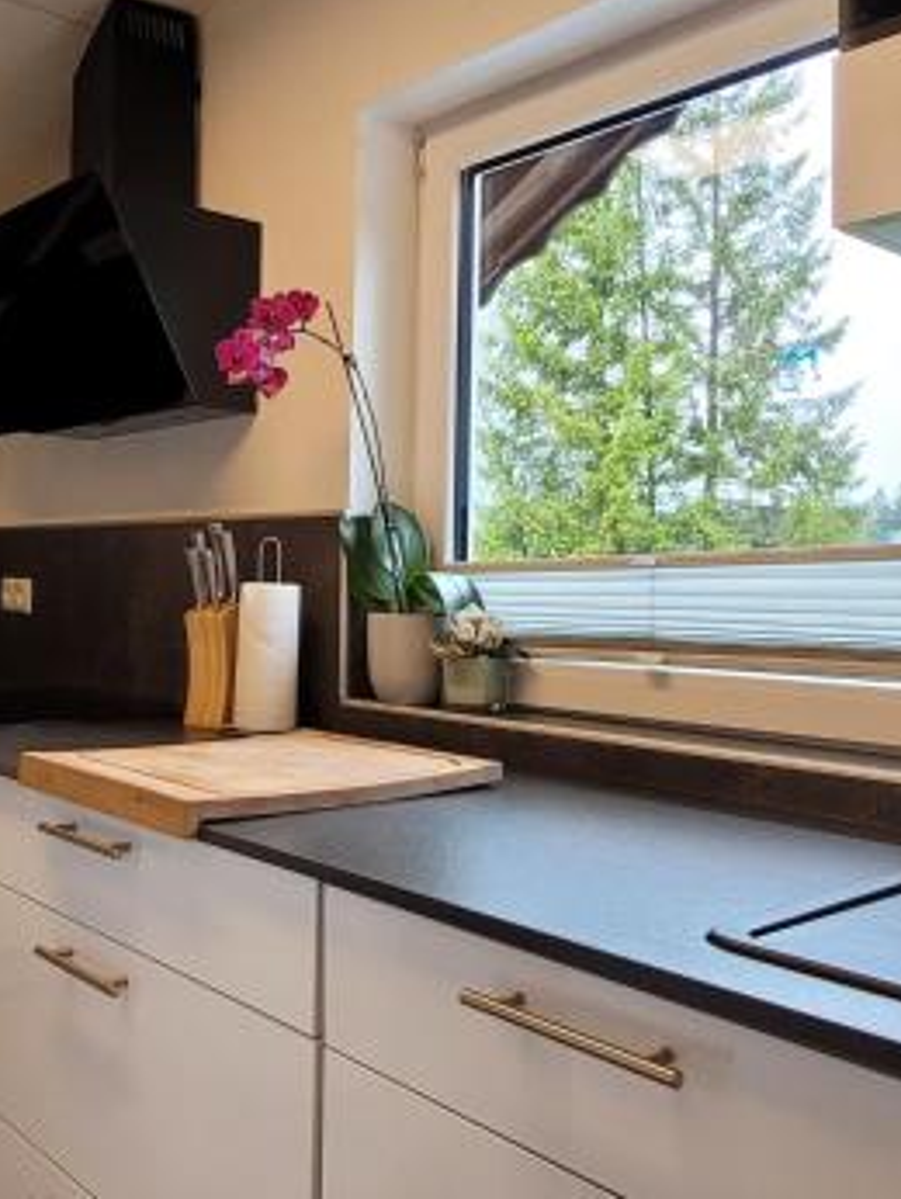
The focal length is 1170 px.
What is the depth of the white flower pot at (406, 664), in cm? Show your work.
Opposite edges: (401, 612), (401, 706)
Actual size ≈ 14.4 cm
Apparent size = 706 - 612 = 94 px
Depth = focal length × actual size / apparent size = 1170 × 14.4 / 94 = 179.2 cm
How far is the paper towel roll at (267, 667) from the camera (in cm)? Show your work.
Opposite edges: (270, 581), (264, 733)
Actual size ≈ 24.2 cm
Apparent size = √((270 - 264)² + (733 - 581)²) = 152 px
Depth = focal length × actual size / apparent size = 1170 × 24.2 / 152 = 186.3 cm
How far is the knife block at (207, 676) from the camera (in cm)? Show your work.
Opposite edges: (210, 605), (209, 732)
Actual size ≈ 21.1 cm
Apparent size = √((210 - 209)² + (732 - 605)²) = 127 px
Depth = focal length × actual size / apparent size = 1170 × 21.1 / 127 = 194.4 cm
